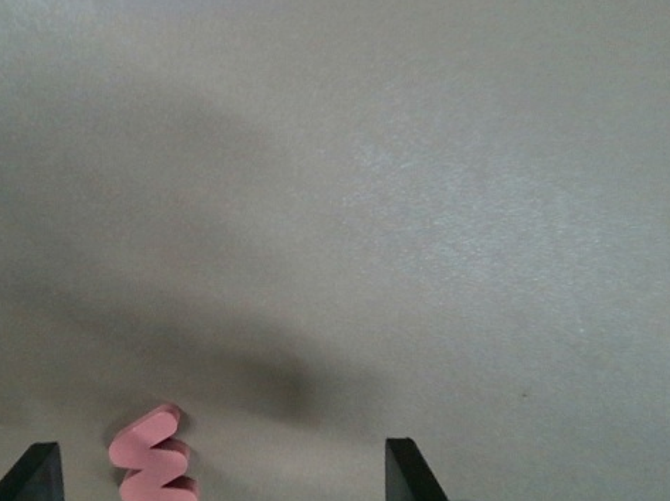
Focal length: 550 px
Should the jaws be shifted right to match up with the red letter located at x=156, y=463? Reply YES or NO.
NO
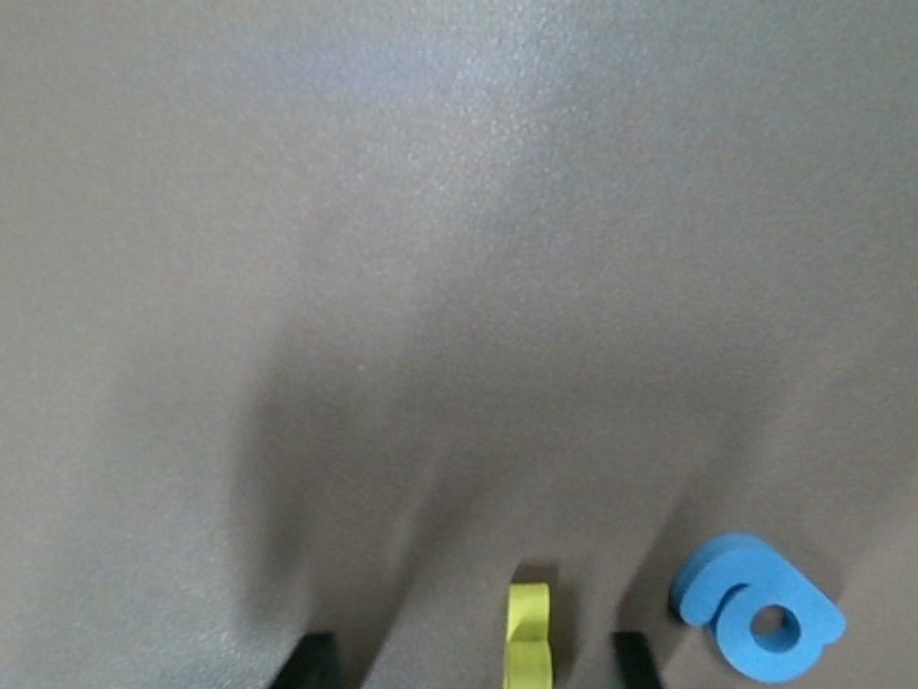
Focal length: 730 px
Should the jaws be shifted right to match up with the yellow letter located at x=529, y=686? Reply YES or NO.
YES
